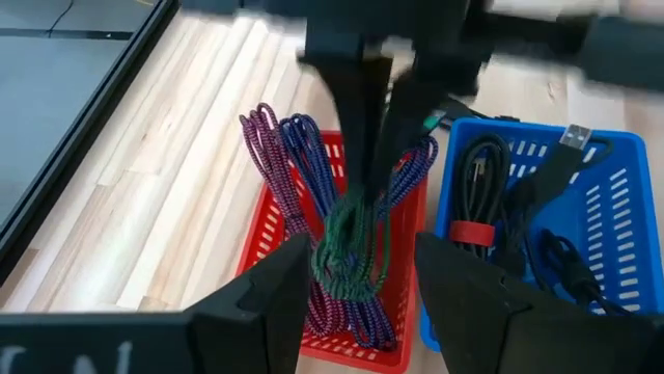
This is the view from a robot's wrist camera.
- Judging by depth only, is the USB plug located at (575, 135) nearer to the viewer than the red basket located at (272, 224)? Answer yes or no.
- Yes
- Along the viewing direction, how far away is point (88, 48)? Tell me briefly.
- Looking through the camera, point (88, 48) is about 206.0 cm away.
- Guess how far point (28, 259) is from the lens. Tell me briefly.
- Point (28, 259) appears at a camera distance of 32.7 cm.
- Give me the depth of point (94, 76). Tell me briefly.
- Point (94, 76) is at a depth of 191.8 cm.
- Estimate depth: point (435, 175). Tell me briefly.
- Point (435, 175) appears at a camera distance of 28.3 cm.
- Say which is more distant from the camera: point (333, 312) or point (489, 92). Answer in a sentence.
- Comparing how far point (333, 312) and point (489, 92) are from the camera, the farther is point (489, 92).
- How far from the camera would you say point (130, 61) is? Answer in a sentence.
- Judging by eye, point (130, 61) is 41.8 cm from the camera.
- How much is the distance from the red basket located at (272, 224) to the USB plug located at (575, 135)? Answer in a sentence.
- The distance from the red basket located at (272, 224) to the USB plug located at (575, 135) is 19.7 cm.
